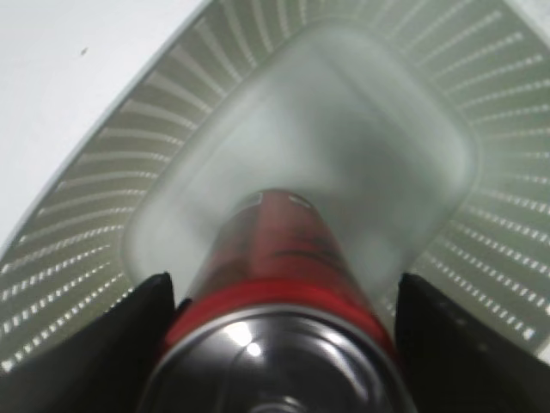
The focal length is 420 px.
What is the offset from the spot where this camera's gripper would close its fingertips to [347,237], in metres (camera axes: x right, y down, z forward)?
(0.035, -0.010, 0.105)

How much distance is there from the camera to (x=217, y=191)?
0.220 m

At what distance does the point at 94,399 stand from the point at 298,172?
0.159 meters

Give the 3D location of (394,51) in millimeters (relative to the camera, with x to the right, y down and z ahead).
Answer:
(58, -71, 211)

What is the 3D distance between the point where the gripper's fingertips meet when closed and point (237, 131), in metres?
0.119

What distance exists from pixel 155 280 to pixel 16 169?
14.4 cm

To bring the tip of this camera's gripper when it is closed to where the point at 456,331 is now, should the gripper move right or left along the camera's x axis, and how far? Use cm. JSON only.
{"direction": "right", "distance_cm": 3.4}

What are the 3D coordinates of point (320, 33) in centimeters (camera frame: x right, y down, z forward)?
(2.1, -8.0, 21.1)

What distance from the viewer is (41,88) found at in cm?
20.7

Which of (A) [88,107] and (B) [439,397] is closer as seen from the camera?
(B) [439,397]

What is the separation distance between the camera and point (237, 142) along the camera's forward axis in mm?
217

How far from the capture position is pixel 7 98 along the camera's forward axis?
0.677 feet

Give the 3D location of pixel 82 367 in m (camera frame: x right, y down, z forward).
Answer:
(-0.034, 0.030, 0.073)

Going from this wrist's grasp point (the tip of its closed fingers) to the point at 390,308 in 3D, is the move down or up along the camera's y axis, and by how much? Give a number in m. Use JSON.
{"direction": "down", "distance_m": 0.028}

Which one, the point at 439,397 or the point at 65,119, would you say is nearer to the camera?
the point at 439,397

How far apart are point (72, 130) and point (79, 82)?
0.078ft

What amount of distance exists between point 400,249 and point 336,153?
0.062 metres

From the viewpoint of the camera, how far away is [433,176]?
8.73 inches

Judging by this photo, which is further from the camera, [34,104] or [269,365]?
[34,104]

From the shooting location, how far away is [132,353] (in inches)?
3.57

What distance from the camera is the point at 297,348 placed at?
86 millimetres

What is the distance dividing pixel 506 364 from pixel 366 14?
6.76 inches

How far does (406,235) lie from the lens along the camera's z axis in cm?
22.5

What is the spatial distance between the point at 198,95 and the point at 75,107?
0.065 metres

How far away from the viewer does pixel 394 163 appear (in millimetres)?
220
